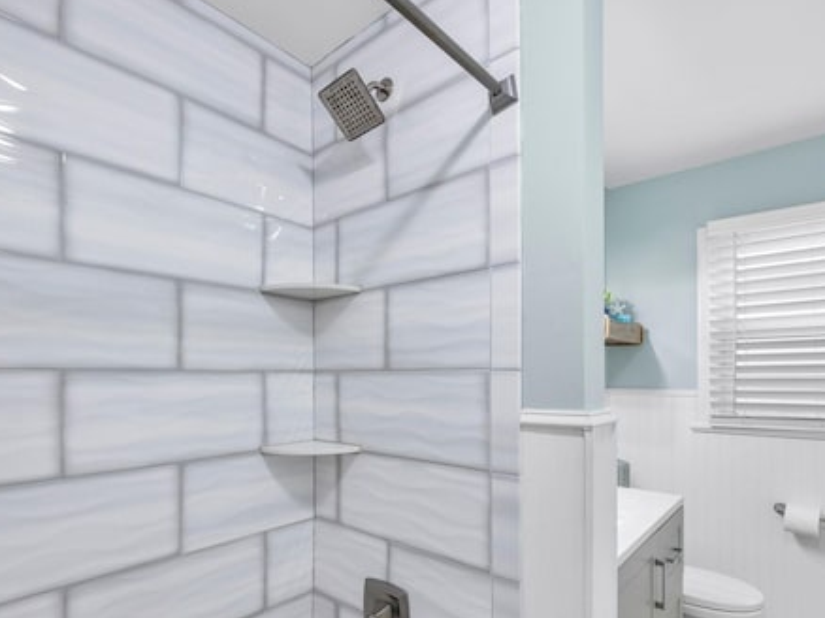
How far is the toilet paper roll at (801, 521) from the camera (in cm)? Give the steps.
Edges: (782, 518), (820, 518)
Real size: about 16.5 cm
Size in pixels = 820 - 782 = 38 px
Focal length: about 470 px
Depth = focal length * real size / size in pixels = 470 * 16.5 / 38 = 204.1 cm
